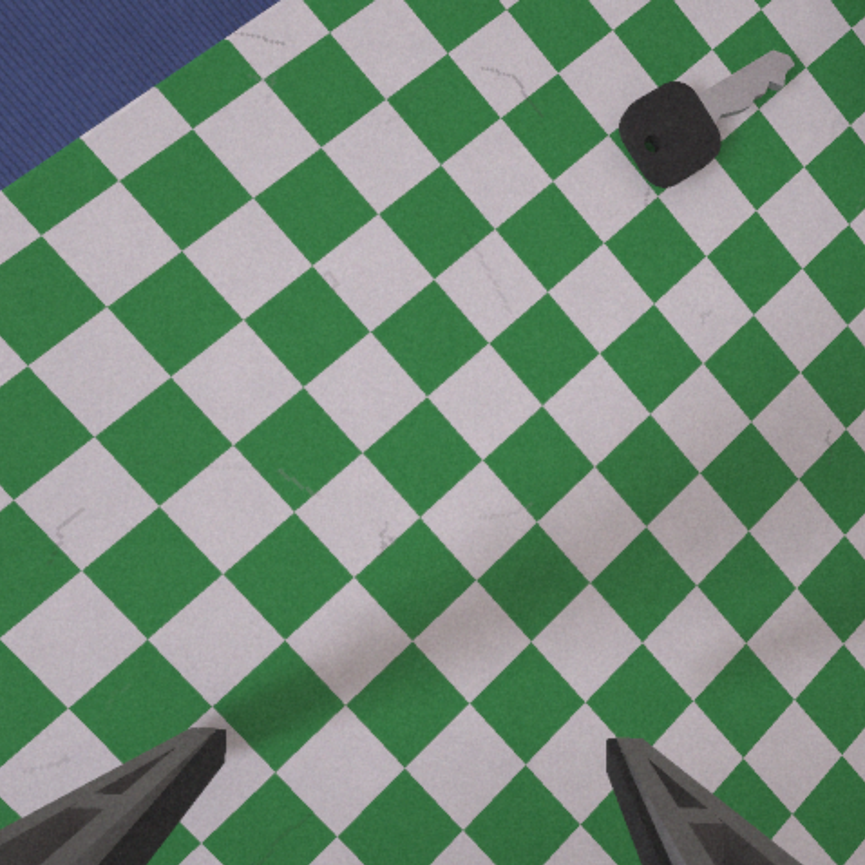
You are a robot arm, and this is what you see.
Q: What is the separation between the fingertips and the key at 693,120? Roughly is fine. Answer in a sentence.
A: The key at 693,120 sits 0.14 m from the gripper's fingertips.
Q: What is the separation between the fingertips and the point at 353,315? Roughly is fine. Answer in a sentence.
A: The point at 353,315 sits 0.08 m from the gripper's fingertips.
